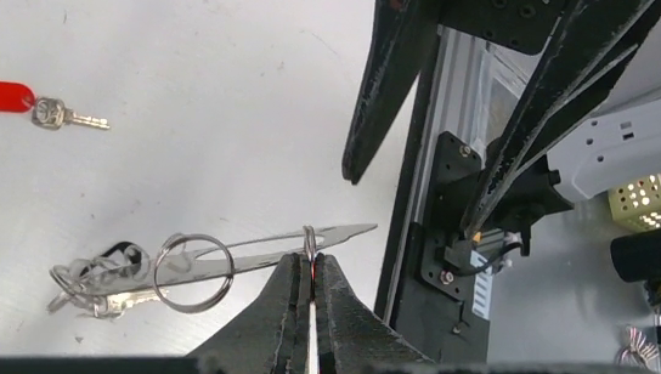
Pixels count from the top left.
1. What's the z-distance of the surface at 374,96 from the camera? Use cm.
about 16.3 centimeters
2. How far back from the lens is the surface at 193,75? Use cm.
about 46.2 centimeters
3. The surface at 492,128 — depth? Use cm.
about 71.1 centimeters
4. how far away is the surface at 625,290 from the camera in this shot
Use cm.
about 78.2 centimeters
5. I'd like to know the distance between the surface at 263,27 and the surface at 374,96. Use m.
about 0.398 meters
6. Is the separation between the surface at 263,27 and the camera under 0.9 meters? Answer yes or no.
yes
